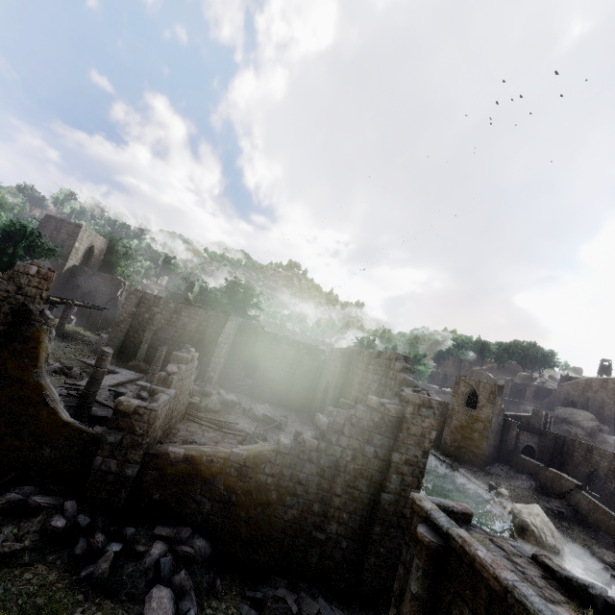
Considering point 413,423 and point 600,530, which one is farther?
point 600,530

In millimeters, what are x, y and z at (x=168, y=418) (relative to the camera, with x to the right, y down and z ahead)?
(-6322, 5053, 14000)

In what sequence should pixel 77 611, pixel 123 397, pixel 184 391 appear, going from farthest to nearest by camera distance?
pixel 184 391
pixel 123 397
pixel 77 611

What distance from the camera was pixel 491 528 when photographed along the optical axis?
29.2 meters

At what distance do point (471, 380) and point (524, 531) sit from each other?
72.7ft

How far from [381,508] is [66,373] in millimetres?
19841

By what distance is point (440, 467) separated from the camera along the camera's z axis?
40281 millimetres

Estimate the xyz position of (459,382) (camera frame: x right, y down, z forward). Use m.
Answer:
(22.82, 11.30, 46.06)

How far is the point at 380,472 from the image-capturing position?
11.3m

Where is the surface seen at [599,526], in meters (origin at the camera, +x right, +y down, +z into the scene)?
(27.76, 20.81, 29.27)

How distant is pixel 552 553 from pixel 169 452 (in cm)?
3120

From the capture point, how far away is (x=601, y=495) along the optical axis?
123ft

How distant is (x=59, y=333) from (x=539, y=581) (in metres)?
32.3

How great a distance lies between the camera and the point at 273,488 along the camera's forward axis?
35.6ft

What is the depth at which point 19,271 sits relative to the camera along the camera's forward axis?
1028cm

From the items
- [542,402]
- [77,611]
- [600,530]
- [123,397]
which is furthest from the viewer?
[542,402]

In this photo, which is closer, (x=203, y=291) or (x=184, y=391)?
(x=184, y=391)

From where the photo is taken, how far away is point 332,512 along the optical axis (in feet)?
36.2

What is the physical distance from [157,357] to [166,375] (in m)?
8.06

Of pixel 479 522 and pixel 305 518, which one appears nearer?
pixel 305 518

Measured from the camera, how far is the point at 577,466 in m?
40.8

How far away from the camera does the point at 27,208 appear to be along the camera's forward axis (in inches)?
2267

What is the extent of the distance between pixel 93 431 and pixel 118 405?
1.45 meters
